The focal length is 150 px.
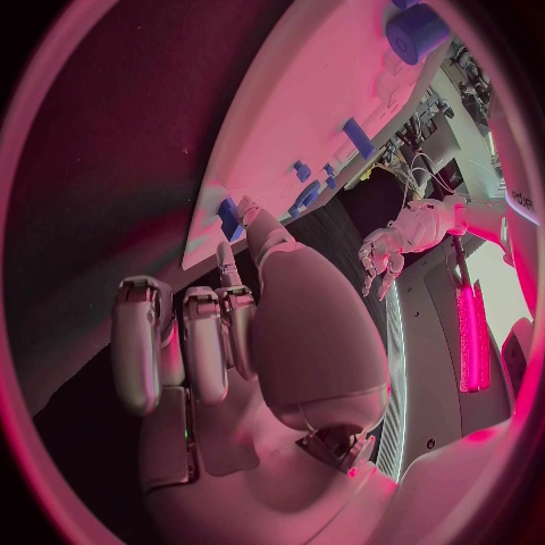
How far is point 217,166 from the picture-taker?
8.0cm

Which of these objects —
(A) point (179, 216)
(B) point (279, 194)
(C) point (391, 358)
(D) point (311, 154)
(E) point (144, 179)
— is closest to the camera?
(E) point (144, 179)

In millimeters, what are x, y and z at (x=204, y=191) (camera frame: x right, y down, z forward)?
(-43, -45, 94)

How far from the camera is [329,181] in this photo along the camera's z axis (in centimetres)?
31.7

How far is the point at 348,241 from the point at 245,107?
2.273m

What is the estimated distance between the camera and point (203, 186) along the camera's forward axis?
3.59 inches

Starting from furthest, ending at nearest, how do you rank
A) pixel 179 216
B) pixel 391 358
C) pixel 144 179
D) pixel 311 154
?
pixel 391 358 > pixel 311 154 > pixel 179 216 > pixel 144 179

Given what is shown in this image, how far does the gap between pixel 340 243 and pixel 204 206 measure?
6.321 ft

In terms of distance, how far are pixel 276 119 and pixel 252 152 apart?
0.020m

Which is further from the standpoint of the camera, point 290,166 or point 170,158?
point 290,166

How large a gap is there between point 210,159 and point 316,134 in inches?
3.30

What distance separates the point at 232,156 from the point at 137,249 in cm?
8.6

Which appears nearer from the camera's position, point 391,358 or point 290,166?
point 290,166

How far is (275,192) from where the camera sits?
0.182 metres

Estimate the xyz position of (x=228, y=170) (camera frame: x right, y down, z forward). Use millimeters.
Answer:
(-22, -47, 78)

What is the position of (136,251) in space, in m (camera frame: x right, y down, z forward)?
(-0.097, -0.013, 0.088)

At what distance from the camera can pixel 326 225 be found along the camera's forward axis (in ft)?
5.629

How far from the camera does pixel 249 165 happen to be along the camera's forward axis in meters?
0.083

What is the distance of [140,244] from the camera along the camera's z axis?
3.41 inches

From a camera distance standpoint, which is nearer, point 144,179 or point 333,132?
point 144,179

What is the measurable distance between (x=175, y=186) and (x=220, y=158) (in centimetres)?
3.2

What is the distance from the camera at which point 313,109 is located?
73 millimetres

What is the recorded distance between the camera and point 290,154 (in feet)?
0.342
